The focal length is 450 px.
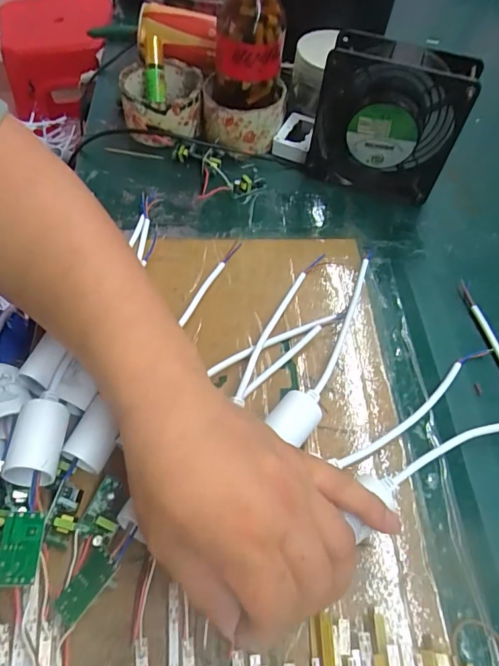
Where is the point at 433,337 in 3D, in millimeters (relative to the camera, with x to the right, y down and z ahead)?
(144, 4, 351)

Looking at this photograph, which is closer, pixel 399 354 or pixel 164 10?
pixel 399 354

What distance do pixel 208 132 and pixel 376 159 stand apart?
0.167 metres

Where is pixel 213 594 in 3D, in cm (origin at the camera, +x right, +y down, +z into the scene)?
(-1.7, 12.3, 21.1)

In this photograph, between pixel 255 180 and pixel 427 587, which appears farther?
pixel 255 180

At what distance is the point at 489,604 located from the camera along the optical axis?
0.258 metres

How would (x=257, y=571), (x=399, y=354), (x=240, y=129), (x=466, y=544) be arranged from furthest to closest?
(x=240, y=129) → (x=399, y=354) → (x=466, y=544) → (x=257, y=571)

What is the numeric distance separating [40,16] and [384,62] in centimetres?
112.3

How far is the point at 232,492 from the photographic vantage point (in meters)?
0.196

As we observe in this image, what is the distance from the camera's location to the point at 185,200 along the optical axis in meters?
0.426

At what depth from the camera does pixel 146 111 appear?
0.425m

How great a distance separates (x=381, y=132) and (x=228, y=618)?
37.3 cm

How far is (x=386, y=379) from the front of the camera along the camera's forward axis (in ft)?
1.076

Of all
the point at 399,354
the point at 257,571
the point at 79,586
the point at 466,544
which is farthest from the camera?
the point at 399,354

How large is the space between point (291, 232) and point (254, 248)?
0.048 meters

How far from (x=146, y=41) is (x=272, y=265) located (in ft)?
0.902

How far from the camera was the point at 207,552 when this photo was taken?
192mm

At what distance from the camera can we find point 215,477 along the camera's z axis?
198 millimetres

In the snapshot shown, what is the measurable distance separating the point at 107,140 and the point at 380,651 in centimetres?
46.1

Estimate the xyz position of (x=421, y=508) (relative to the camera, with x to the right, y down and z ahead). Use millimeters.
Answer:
(108, 110, 282)

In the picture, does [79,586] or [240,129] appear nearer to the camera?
[79,586]

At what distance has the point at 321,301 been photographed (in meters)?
0.361

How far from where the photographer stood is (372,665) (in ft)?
0.745
